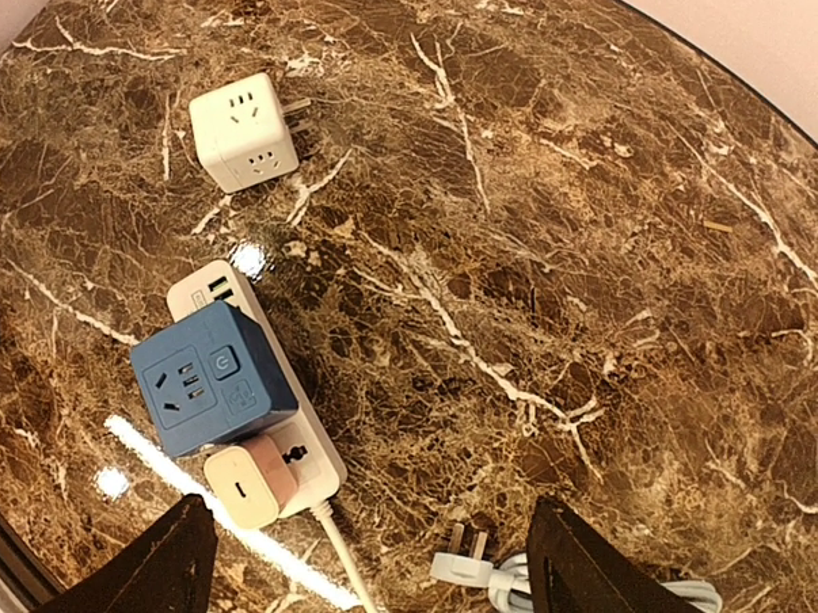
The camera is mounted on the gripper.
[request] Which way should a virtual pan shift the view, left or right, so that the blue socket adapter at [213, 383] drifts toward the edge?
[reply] right
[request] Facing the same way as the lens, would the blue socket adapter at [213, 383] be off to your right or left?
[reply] left
